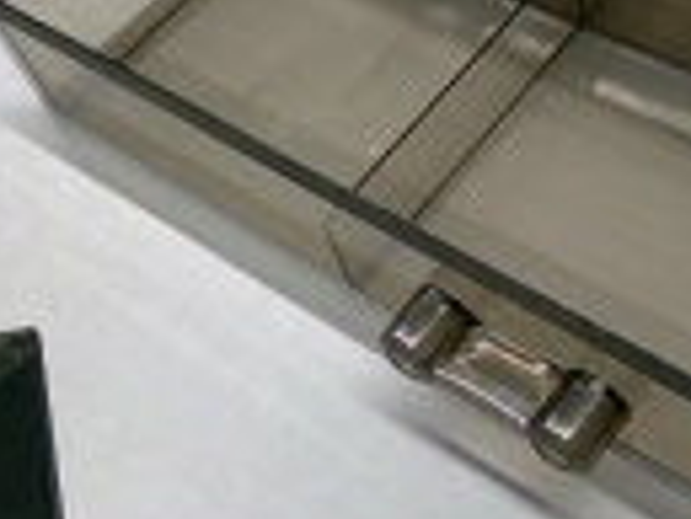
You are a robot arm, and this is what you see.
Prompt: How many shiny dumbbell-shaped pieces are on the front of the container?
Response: There is one dumbbell-shaped piece on the front.

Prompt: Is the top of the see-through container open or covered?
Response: Open

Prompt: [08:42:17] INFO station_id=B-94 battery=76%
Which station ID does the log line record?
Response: The log line records station ID B-94.

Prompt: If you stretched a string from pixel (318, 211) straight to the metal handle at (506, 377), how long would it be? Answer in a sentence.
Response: It's about 3.7 centimetres.

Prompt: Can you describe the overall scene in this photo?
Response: A see-through, smoky grey-brown container with inner dividers rests on a white surface. A shiny piece shaped like a dumbbell sticks out from its front side. Part of a dark object shows at the lower left edge.

